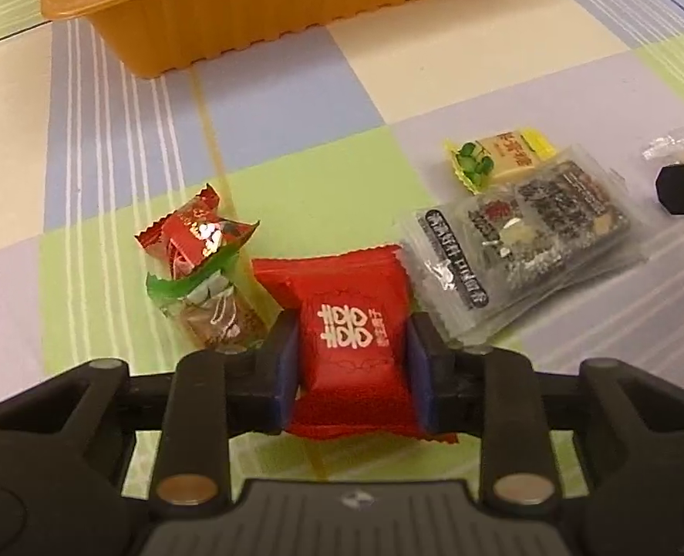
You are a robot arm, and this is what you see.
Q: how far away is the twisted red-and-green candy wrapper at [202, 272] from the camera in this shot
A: 7 in
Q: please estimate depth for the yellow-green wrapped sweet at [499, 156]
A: 8 in
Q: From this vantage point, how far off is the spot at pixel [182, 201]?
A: 8 in
